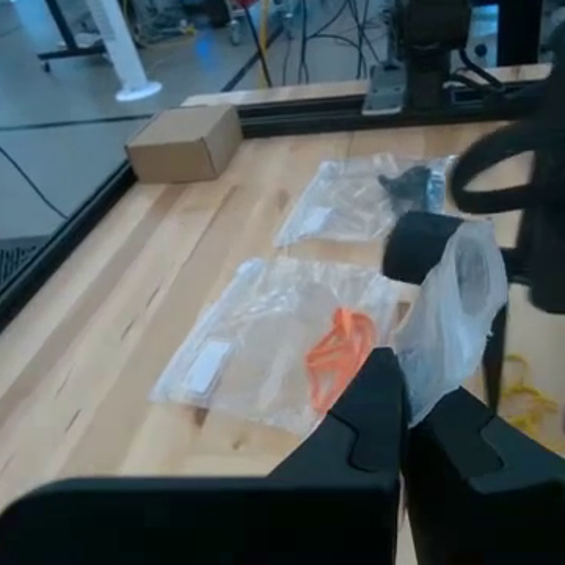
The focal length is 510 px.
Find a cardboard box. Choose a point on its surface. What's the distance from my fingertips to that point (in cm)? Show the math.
Where the fingertips would meet: at (396, 376), depth ~ 11.0 cm
Cardboard box: at (182, 148), depth ~ 58.8 cm
Forward = object depth - fingertip depth = 58.8 - 11.0 = 47.8 cm
Right of the fingertips ~ -20.3 cm
Down from the fingertips ~ -18.0 cm
Straight-line distance = sqrt(forward**2 + right**2 + down**2) = sqrt(47.8**2 + (-20.3)**2 + (-18.0)**2) = 55.0 cm
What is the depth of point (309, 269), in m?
0.450
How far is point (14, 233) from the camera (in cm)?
209.6
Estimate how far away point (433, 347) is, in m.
0.092
